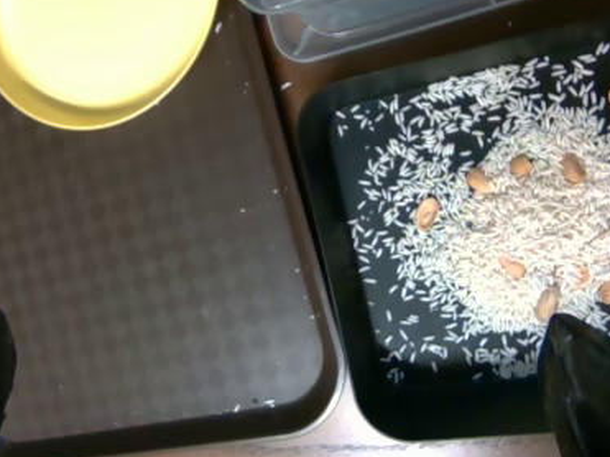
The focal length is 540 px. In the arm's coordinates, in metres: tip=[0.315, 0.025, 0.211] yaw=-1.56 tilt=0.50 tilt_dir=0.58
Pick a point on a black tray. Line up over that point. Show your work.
Black tray: pixel (441, 406)
Where the gripper would land: (379, 220)
Offset right in the picture ≈ 0.035 m
Offset up in the picture ≈ -0.102 m
Picture right, in the arm's axes = (cos(yaw), sin(yaw)) = (cos(-1.56), sin(-1.56)) = (0.011, -1.000)
Picture up, in the arm's axes = (-sin(yaw), cos(yaw)) = (1.000, 0.011)
Move = offset right · picture right + offset up · picture up = 0.035 · (0.011, -1.000) + (-0.102) · (1.000, 0.011) = (-0.102, -0.036) m
Target = tip + move = (0.315, 0.025) + (-0.102, -0.036) = (0.213, -0.011) m
Length of the move = √((-0.102)² + (-0.036)²) = 0.108 m
Lined up before the move (within 0.02 m)? 0.108 ≥ 0.02, so no
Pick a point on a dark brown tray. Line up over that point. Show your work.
Dark brown tray: pixel (119, 232)
Where the gripper would land: (379, 220)
Offset right in the picture ≈ -0.168 m
Offset up in the picture ≈ -0.015 m
Picture right, in the arm's axes = (cos(yaw), sin(yaw)) = (cos(-1.56), sin(-1.56)) = (0.011, -1.000)
Picture up, in the arm's axes = (-sin(yaw), cos(yaw)) = (1.000, 0.011)
Move = offset right · picture right + offset up · picture up = -0.168 · (0.011, -1.000) + (-0.015) · (1.000, 0.011) = (-0.017, 0.168) m
Target = tip + move = (0.315, 0.025) + (-0.017, 0.168) = (0.298, 0.193) m
Length of the move = √((-0.017)² + 0.168²) = 0.169 m
Lined up before the move (within 0.02 m)? 0.169 ≥ 0.02, so no
